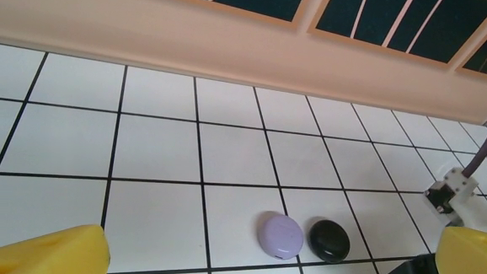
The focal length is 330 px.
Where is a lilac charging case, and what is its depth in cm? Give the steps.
Position in the image: (280, 233)
Edge pixels: (268, 219), (293, 256)
Size in the image = sqrt((293 - 268)^2 + (256 - 219)^2) = 45 px
True size ≈ 4.6 cm
Distance from the camera = focal length * true size / size in the image = 330 * 4.6 / 45 = 33.7 cm
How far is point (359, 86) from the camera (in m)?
0.657
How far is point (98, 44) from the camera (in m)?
0.491
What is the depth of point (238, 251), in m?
0.346
